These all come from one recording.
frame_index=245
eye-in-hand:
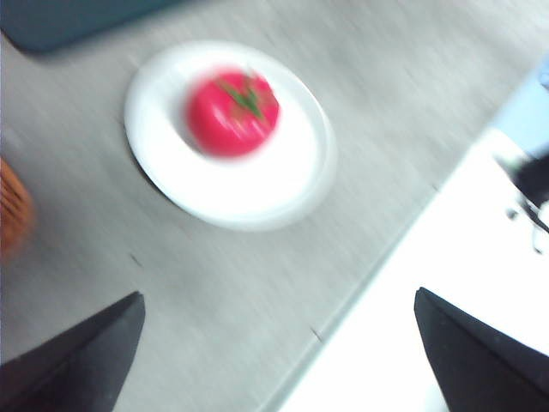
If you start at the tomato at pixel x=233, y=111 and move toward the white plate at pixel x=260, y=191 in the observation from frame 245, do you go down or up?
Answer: down
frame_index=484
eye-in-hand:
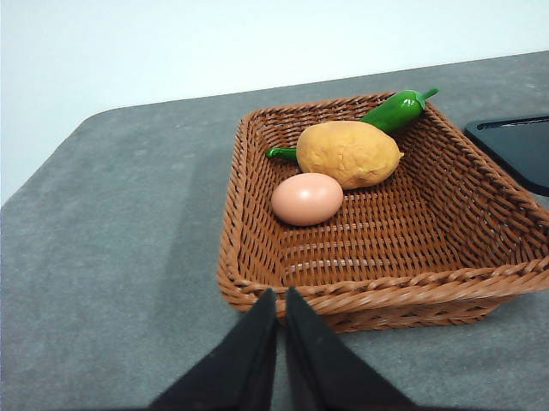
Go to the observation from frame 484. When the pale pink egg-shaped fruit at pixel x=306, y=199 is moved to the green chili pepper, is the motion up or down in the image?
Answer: up
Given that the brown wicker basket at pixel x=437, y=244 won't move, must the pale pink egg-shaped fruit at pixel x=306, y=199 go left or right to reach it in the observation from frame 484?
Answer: right
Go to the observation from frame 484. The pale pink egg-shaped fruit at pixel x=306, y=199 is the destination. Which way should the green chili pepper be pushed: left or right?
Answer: left
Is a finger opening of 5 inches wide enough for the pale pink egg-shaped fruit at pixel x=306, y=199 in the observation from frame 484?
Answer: yes
